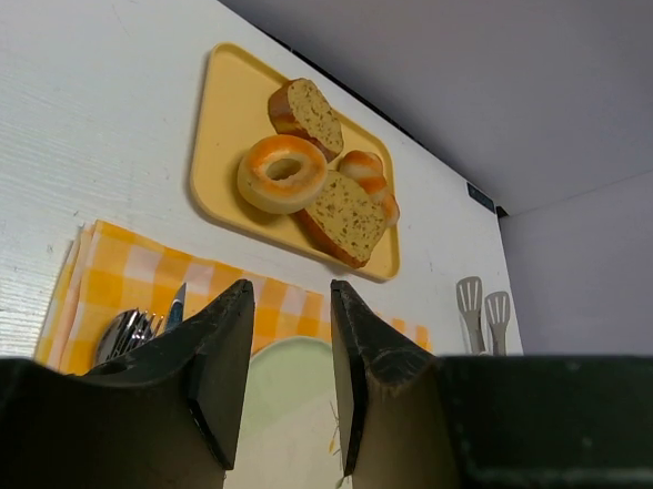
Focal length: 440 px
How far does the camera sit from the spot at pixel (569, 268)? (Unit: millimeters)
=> 855 millimeters.
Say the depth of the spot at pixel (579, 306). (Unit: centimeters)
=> 82.2 centimeters.
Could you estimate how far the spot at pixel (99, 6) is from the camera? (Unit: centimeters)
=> 38.8 centimeters.
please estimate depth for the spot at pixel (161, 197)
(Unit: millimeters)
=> 376 millimeters.
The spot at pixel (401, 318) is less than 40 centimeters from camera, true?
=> No.
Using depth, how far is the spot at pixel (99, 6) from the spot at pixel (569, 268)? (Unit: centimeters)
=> 86.4 centimeters.
